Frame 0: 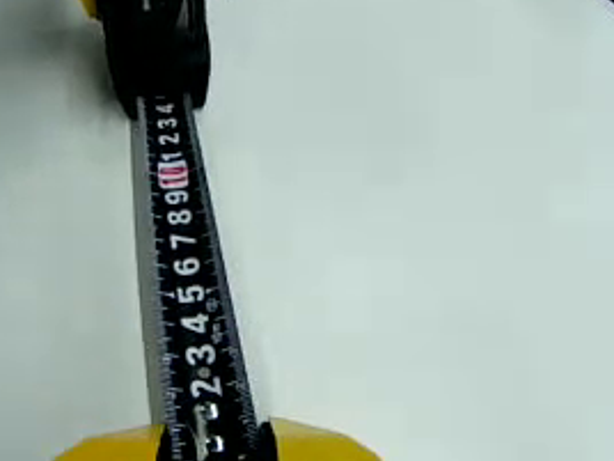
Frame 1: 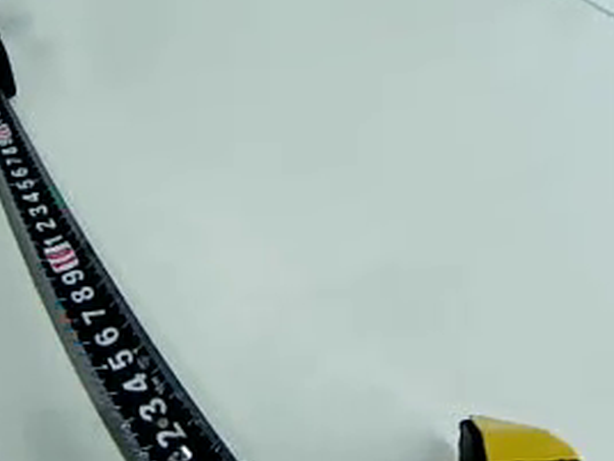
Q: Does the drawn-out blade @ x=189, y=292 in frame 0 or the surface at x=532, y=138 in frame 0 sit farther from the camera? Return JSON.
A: {"estimate": "surface at x=532, y=138 in frame 0"}
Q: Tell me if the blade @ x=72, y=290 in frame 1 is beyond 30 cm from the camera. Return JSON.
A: {"estimate": false}
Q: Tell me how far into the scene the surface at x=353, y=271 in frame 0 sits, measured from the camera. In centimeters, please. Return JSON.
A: {"estimate_cm": 16.7}
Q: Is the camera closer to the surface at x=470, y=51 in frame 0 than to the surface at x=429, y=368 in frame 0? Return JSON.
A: {"estimate": false}
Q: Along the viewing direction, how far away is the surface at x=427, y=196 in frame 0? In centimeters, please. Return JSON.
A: {"estimate_cm": 19.3}
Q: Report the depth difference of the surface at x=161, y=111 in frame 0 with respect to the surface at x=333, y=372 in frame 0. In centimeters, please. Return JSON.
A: {"estimate_cm": 4.1}
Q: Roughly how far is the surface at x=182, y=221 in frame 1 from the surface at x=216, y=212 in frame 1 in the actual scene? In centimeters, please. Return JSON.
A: {"estimate_cm": 1.4}
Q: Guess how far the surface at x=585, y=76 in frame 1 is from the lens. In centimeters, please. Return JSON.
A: {"estimate_cm": 27.1}
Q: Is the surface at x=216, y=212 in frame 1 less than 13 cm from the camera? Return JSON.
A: {"estimate": false}
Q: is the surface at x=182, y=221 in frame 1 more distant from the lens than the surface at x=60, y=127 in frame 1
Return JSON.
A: {"estimate": false}
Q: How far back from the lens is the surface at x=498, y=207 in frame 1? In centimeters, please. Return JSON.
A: {"estimate_cm": 20.0}
